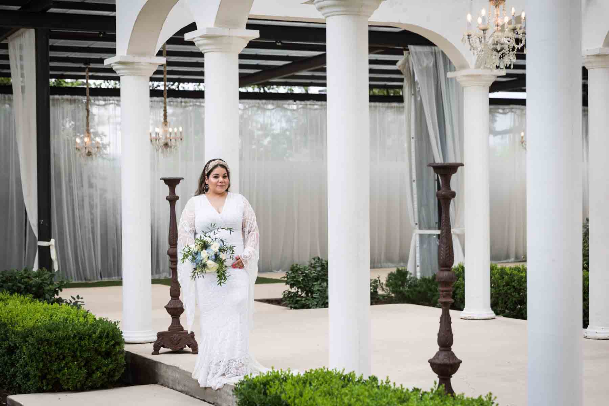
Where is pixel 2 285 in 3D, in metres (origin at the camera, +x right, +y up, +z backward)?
(-3.57, -0.98, -10.05)

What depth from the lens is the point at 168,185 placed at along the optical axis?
25.2ft

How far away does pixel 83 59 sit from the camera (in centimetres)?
1445

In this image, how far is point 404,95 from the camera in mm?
12805

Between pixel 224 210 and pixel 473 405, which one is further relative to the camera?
pixel 224 210

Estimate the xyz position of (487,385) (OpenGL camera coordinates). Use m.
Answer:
(1.39, -1.39, -6.48)

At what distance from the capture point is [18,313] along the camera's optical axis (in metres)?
8.16

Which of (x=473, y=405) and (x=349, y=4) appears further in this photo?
(x=349, y=4)

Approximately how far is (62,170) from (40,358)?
1086 centimetres

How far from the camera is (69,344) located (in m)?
7.20

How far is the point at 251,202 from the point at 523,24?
10553 millimetres

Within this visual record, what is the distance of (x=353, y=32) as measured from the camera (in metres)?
5.17

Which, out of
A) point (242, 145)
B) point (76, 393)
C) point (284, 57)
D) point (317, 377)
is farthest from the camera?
point (242, 145)

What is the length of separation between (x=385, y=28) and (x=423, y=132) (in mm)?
1611

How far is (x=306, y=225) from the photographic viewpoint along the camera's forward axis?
63.7 ft

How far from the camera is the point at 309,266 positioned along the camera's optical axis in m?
12.8

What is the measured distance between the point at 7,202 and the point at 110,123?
2635 mm

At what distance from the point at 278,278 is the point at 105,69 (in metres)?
5.48

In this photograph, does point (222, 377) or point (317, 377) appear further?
point (222, 377)

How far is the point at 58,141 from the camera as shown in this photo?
17375 millimetres

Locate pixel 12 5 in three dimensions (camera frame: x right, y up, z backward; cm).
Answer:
(-371, 250, -1078)

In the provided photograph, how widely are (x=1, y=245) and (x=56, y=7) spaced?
7.88 m

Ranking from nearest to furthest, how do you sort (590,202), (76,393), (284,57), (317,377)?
(317,377) → (76,393) → (590,202) → (284,57)
